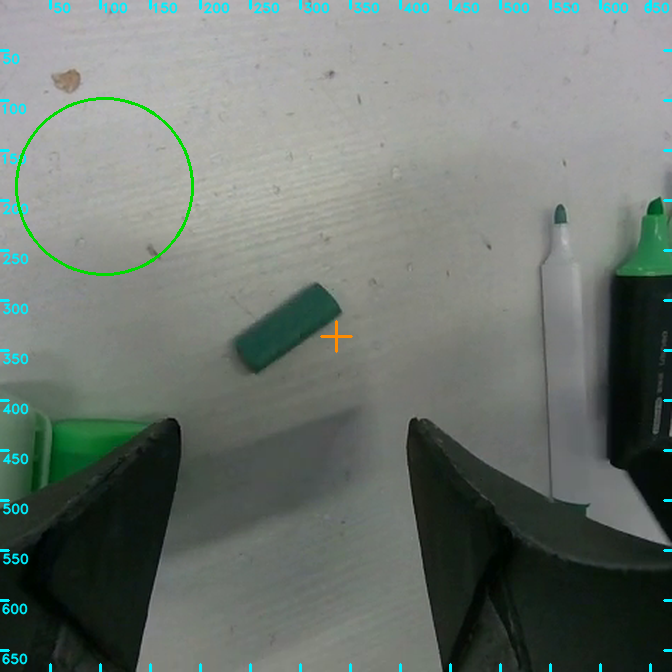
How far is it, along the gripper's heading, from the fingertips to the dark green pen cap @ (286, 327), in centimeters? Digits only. 3
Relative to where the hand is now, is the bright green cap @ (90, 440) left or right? left
